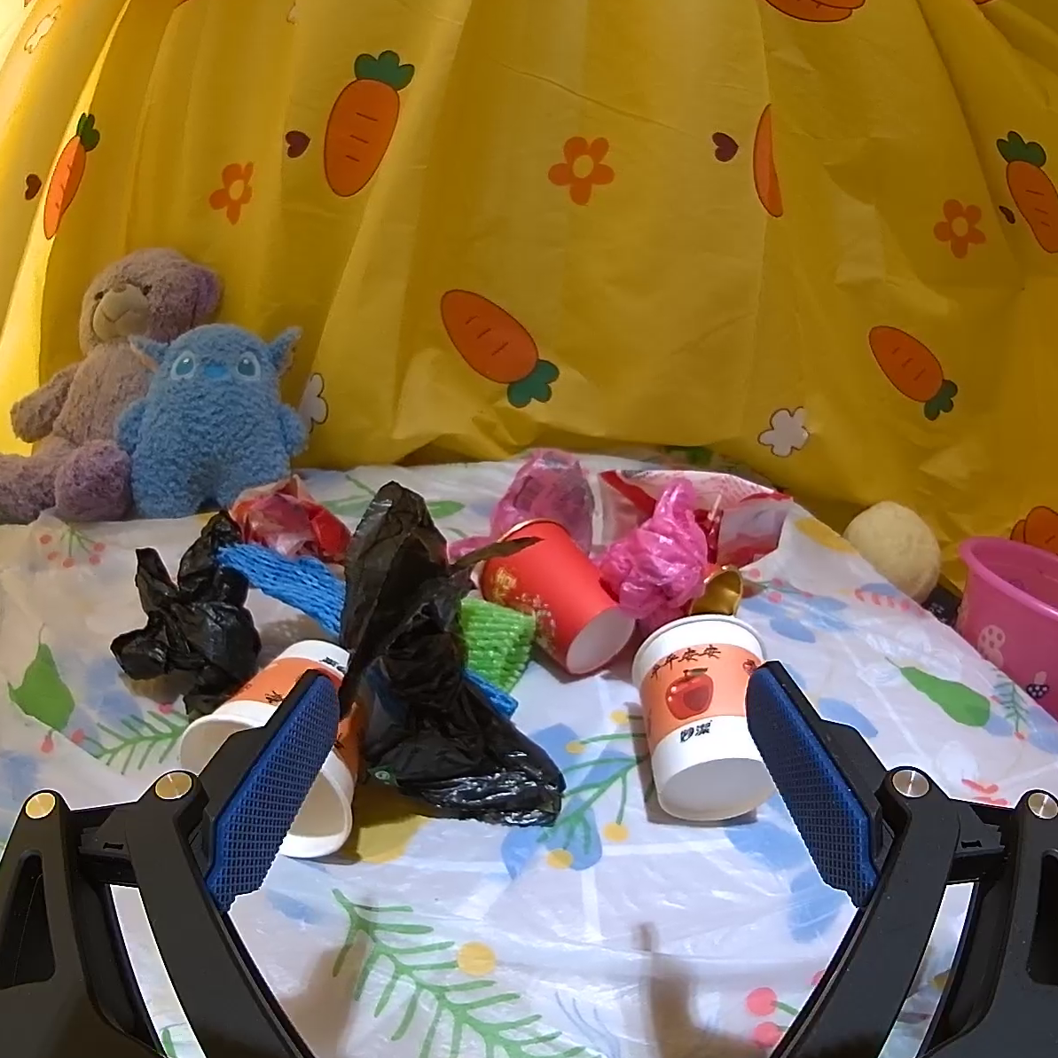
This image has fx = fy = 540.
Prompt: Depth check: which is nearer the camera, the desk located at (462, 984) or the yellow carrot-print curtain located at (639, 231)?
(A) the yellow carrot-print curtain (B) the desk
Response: (B) the desk

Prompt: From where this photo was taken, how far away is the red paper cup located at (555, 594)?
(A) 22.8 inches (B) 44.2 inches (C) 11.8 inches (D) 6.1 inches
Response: (C) 11.8 inches

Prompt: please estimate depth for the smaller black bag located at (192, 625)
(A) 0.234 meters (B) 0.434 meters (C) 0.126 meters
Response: (A) 0.234 meters

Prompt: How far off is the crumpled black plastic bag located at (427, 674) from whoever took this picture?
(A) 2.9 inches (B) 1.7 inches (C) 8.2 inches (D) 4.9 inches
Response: (C) 8.2 inches

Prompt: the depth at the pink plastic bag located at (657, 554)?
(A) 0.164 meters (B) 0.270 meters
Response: (B) 0.270 meters

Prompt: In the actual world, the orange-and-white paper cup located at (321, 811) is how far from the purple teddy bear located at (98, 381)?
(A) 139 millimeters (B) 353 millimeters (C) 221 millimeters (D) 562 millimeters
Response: (D) 562 millimeters

